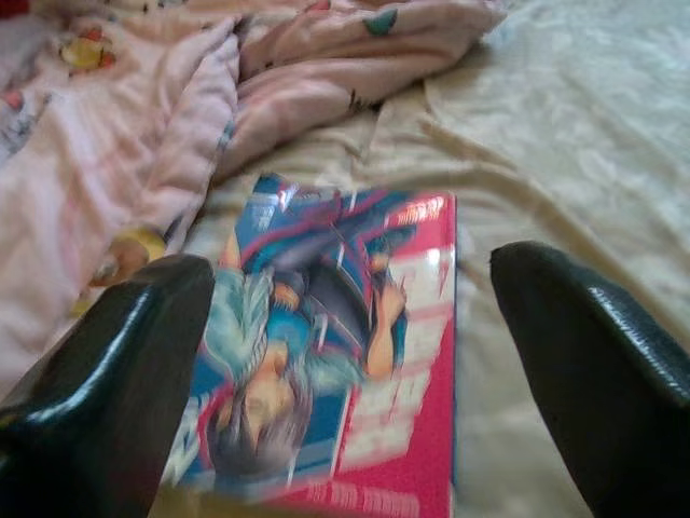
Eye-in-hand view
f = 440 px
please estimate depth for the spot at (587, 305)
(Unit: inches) About 2.7 inches.
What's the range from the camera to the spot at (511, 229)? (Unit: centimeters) Close to 28.9 centimeters.
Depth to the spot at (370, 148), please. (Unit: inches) Looks like 14.4 inches.
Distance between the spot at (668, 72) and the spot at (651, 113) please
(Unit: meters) Straight line: 0.087 meters.
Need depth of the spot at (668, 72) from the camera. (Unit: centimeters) The depth is 41.5 centimeters.
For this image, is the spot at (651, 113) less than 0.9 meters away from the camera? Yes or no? Yes.
